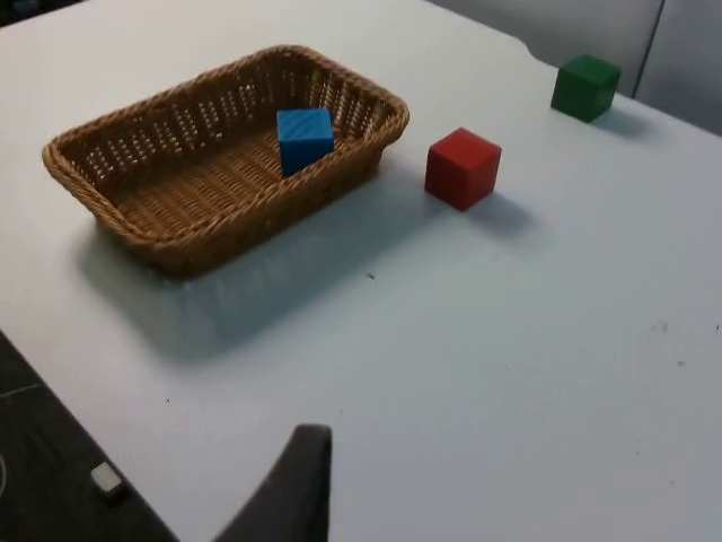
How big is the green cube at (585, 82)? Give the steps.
Real size ≈ 6.6 cm
Opposite edges: (575, 117), (594, 58)
Apparent size = √((594 - 575)² + (117 - 58)²) = 62 px
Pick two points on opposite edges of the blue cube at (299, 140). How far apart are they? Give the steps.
Real size ≈ 5.0 cm
Opposite edges: (278, 143), (333, 136)
Apparent size = √((333 - 278)² + (143 - 136)²) = 55 px
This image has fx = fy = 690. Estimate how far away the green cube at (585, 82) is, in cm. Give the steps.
Depth = focal length · real size / apparent size = 690 · 6.6 / 62 = 73.5 cm
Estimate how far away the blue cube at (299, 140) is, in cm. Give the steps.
Depth = focal length · real size / apparent size = 690 · 5.0 / 55 = 62.7 cm
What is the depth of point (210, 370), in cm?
51.2
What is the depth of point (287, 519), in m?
0.08
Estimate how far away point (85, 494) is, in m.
1.31
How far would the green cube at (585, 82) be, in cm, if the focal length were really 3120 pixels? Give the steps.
Depth = focal length · real size / apparent size = 3120 · 6.6 / 62 = 332.1 cm
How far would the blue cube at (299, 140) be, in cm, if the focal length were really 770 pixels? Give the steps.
Depth = focal length · real size / apparent size = 770 · 5.0 / 55 = 70.0 cm
